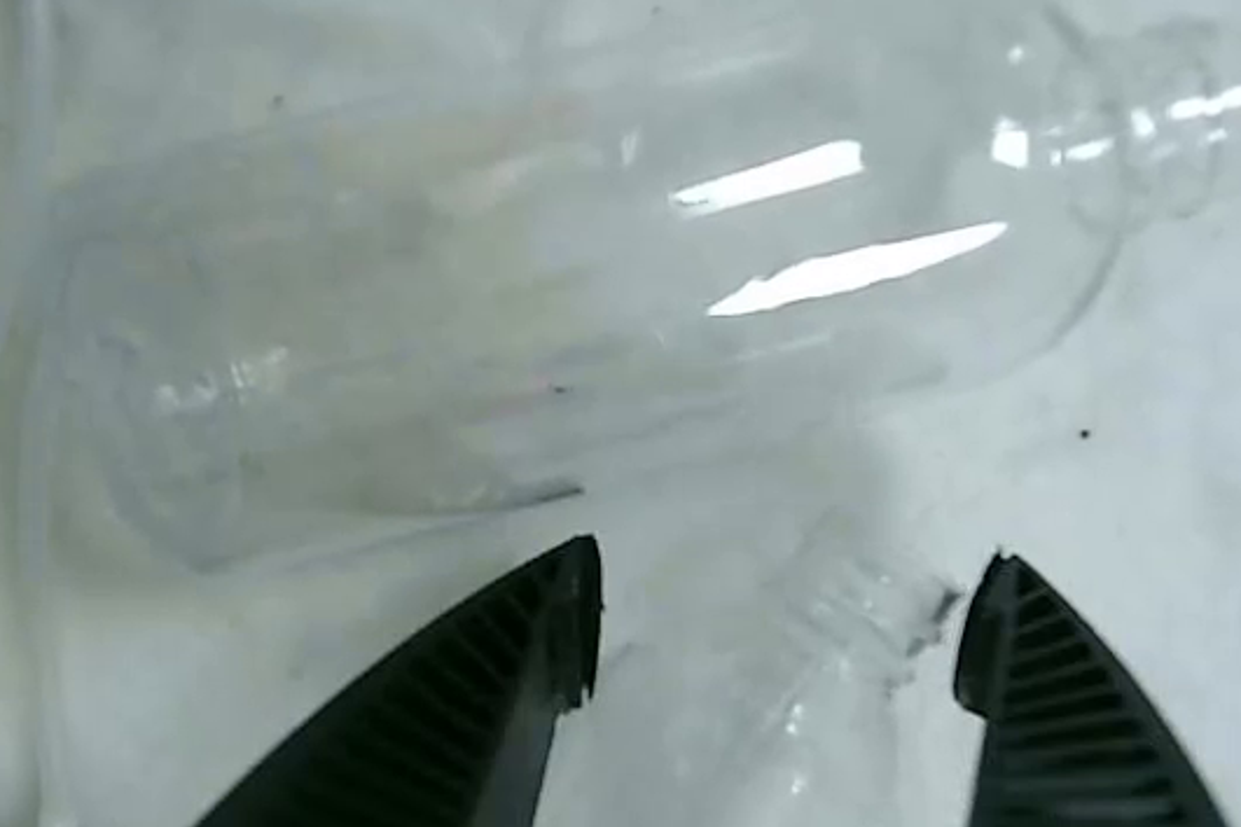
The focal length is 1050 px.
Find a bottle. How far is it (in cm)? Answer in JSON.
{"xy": [440, 307], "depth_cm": 13.5}
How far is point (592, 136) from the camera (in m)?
0.134
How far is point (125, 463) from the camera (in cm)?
13.2
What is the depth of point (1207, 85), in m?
0.138
